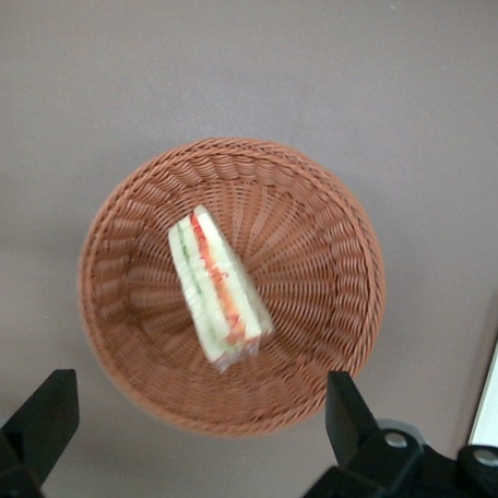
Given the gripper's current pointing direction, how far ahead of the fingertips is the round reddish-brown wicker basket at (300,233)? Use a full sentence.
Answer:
Ignoring sideways offset, the round reddish-brown wicker basket at (300,233) is ahead of the fingertips along the gripper's axis by 0.275 metres.
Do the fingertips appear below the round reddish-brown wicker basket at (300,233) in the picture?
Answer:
Yes.
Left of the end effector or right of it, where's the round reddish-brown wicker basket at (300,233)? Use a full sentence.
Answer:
Relative to the gripper, the round reddish-brown wicker basket at (300,233) is on the right.
